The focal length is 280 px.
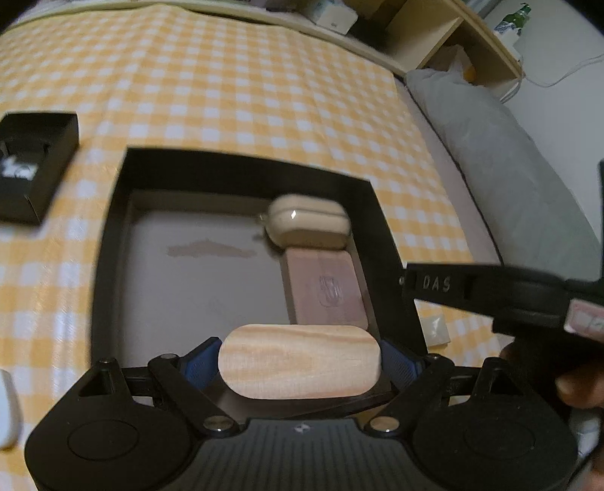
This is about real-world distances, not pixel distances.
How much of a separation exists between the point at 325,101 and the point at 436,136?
30.5 centimetres

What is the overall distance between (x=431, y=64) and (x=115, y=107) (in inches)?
34.21

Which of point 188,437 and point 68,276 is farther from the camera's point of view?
point 68,276

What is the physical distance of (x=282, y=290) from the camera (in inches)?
8.82

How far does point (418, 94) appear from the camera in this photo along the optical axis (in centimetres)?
52.1

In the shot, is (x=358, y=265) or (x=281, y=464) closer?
(x=281, y=464)

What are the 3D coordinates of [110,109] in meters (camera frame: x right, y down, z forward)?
(-0.205, -0.179, 0.210)

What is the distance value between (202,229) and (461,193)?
1.558 ft

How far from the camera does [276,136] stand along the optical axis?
0.293 metres

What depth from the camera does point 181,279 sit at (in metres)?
0.193

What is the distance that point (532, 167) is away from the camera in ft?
1.371

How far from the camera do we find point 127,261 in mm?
179

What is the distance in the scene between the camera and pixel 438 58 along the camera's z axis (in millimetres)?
601

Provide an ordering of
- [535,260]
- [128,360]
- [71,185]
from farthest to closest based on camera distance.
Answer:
[535,260] > [71,185] > [128,360]

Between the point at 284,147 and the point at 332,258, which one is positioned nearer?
the point at 332,258

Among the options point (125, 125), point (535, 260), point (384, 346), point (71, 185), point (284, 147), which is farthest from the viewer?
point (535, 260)

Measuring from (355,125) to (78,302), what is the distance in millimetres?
401

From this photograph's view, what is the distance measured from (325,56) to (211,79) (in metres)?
0.276

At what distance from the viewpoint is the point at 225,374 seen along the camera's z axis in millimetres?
120

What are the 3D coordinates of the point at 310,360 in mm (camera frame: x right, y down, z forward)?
(4, 39, 126)

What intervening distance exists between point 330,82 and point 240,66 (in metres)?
0.158

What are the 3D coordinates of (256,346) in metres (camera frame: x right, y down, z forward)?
(-0.021, 0.032, 0.127)

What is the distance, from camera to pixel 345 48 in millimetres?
486
